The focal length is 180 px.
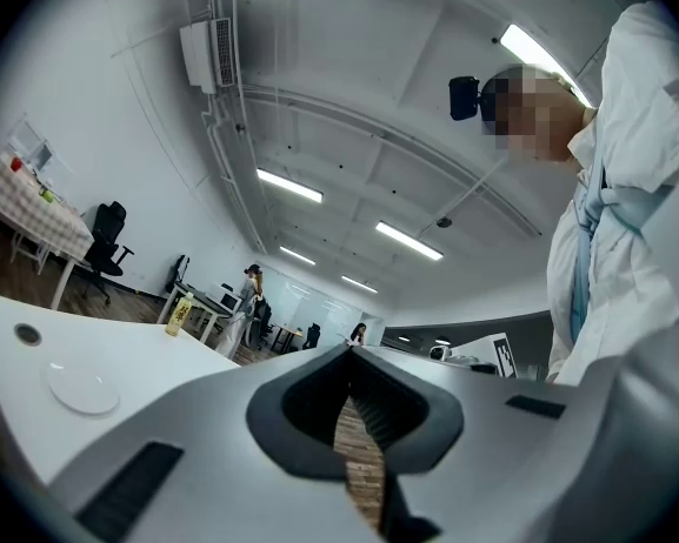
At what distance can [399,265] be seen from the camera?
5037 mm

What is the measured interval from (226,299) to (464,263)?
453.1cm

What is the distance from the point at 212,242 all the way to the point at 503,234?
6.01m

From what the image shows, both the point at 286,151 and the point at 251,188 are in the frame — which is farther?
the point at 251,188

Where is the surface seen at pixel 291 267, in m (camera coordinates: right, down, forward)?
(-1.527, -0.125, 5.532)

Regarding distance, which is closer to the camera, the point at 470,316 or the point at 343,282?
the point at 470,316

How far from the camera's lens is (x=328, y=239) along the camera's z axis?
17.715 ft

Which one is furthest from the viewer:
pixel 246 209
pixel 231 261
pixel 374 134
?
pixel 231 261

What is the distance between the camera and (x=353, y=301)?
5.47 metres

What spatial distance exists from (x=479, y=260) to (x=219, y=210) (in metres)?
5.72

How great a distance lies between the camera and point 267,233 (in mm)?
5651

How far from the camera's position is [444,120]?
1344mm

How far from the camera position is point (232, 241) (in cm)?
446.5

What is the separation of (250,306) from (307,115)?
288.5 centimetres

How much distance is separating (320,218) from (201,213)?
9.050 ft

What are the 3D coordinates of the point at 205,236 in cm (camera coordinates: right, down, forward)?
(-298.9, -74.2, 340.8)

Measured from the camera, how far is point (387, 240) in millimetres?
4162

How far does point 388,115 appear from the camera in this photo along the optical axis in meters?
1.55

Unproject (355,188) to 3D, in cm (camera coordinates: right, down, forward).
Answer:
(28.6, -148.4, 296.9)

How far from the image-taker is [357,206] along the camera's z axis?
347.7cm

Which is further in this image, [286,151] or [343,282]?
[343,282]

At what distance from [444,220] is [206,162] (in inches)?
158.93

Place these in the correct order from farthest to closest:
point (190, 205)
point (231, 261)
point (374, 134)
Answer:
1. point (231, 261)
2. point (190, 205)
3. point (374, 134)
